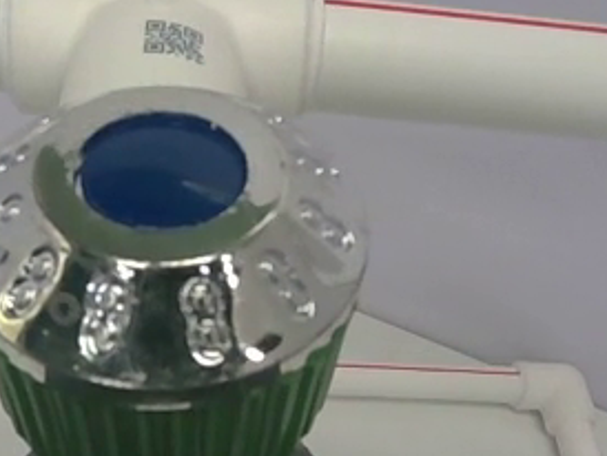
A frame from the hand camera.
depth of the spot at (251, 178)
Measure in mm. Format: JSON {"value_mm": 88}
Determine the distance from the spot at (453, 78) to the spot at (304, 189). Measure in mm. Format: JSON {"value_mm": 112}
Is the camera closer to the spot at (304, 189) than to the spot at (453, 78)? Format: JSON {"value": true}
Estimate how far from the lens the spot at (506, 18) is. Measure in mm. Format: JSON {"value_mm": 201}
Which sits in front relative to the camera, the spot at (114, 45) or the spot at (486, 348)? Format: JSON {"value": "spot at (114, 45)"}
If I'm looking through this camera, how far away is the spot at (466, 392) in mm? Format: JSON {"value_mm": 594}
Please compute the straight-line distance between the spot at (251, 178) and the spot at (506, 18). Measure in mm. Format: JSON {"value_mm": 129}
